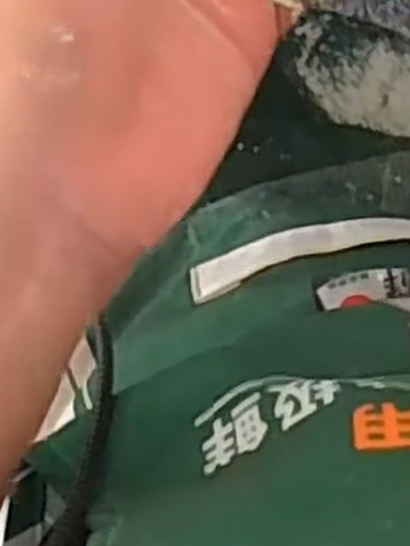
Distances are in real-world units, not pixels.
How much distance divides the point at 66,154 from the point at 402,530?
10.2cm

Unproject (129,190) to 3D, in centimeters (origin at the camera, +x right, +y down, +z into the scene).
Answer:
(-1.7, -1.8, 20.8)

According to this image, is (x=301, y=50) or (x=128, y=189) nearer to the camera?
(x=128, y=189)

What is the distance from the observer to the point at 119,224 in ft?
0.692

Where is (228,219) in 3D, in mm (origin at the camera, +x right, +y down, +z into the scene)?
(11, -25, 431)

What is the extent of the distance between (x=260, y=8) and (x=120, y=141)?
6.2 cm

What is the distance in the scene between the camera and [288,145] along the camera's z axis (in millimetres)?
515

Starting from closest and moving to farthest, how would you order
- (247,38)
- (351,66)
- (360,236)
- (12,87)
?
(12,87) → (247,38) → (360,236) → (351,66)

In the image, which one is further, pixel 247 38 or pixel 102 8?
pixel 247 38

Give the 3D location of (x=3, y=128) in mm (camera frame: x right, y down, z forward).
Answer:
(-40, -29, 187)

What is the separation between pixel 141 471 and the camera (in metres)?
0.267

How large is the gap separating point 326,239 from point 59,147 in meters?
0.216

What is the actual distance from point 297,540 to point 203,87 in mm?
104

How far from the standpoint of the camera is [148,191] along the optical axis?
8.33 inches

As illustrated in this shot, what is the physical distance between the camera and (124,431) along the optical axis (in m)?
0.289

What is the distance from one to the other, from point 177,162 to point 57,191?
30 mm

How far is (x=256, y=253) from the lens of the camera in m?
0.399

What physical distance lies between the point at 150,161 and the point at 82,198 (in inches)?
0.71

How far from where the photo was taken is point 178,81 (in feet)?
0.710

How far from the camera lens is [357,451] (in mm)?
214

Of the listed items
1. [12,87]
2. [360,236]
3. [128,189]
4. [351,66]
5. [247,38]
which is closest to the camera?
[12,87]

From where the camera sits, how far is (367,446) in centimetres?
21.6

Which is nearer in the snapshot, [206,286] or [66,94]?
[66,94]
